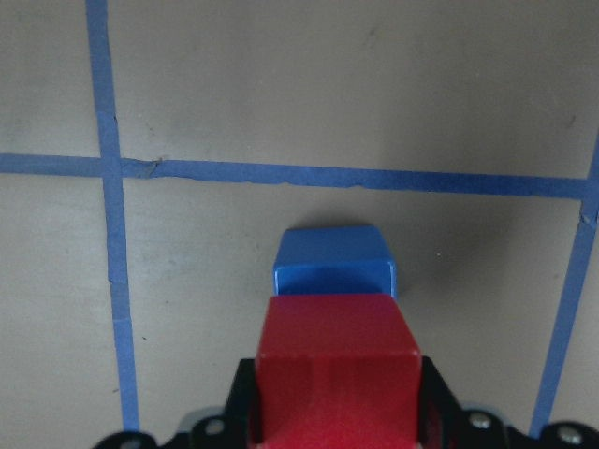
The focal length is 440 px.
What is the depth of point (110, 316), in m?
0.239
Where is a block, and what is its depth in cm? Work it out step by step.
Position in the image: (321, 261)
Endpoints: (276, 259), (394, 262)
Span in pixels = √((394 − 276)² + (262 − 259)²) = 118 px
Actual span ≈ 4.9 cm
Distance = focal length × actual span ÷ span in pixels = 440 × 4.9 ÷ 118 = 18.3 cm
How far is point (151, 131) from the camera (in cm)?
21.1
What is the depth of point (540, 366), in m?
0.239
